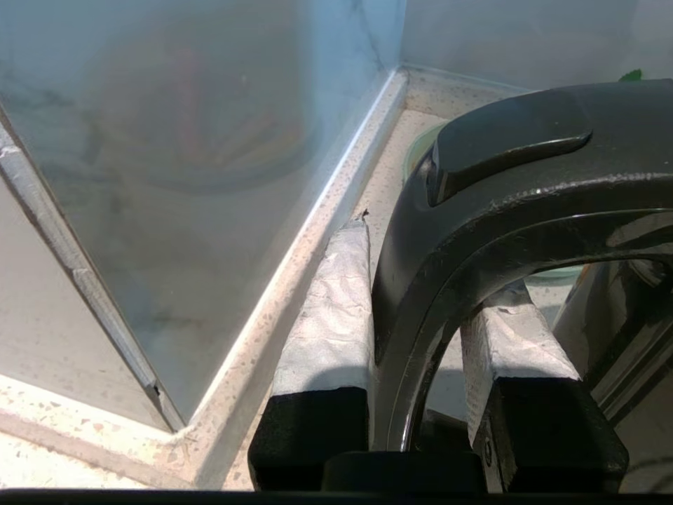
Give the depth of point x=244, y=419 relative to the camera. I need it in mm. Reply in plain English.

Maybe 247 mm.

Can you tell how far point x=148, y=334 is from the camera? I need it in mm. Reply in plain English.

I'd estimate 167 mm.

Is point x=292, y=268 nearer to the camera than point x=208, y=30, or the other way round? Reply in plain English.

It looks like point x=208, y=30 is nearer.

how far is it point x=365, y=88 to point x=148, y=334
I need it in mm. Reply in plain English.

Around 290 mm, point to point.

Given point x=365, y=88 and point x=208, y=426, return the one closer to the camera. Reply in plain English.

point x=208, y=426

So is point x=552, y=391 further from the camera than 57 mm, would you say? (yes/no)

yes

